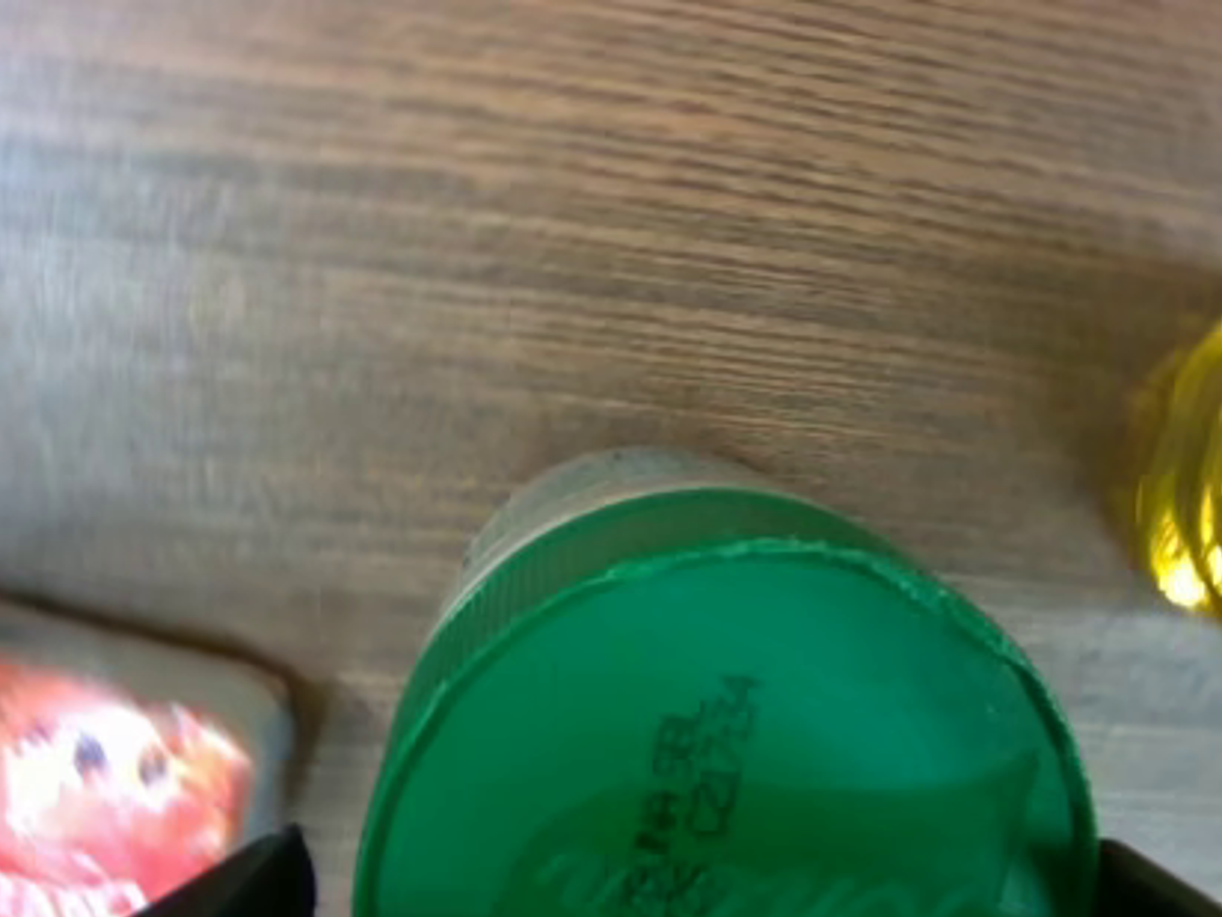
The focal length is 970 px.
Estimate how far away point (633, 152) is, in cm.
15.1
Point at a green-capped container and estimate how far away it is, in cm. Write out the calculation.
Position in the image: (731, 856)
Edges: (387, 759), (1075, 759)
Size in pixels = 1075 - 387 = 688 px
Real size ≈ 5.6 cm
Distance from the camera = focal length · real size / size in pixels = 970 · 5.6 / 688 = 7.9 cm
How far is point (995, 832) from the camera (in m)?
0.08
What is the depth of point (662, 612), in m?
0.07
